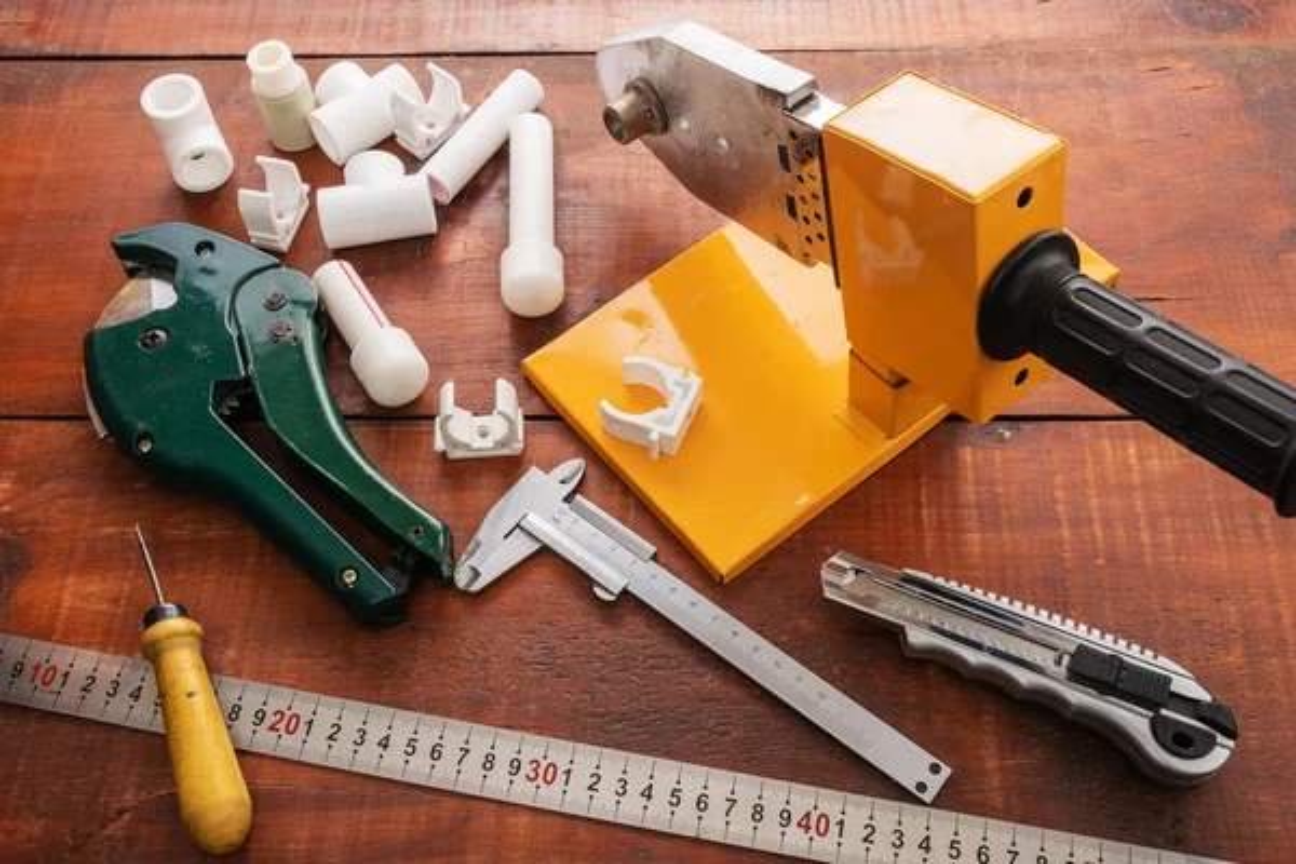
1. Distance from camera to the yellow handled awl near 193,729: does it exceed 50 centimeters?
Yes.
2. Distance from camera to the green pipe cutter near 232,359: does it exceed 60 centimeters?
Yes.
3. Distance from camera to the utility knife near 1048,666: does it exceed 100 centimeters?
No.
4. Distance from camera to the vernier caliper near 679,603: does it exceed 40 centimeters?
Yes.
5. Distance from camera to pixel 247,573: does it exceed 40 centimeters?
Yes.
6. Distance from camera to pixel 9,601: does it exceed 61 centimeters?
Yes.
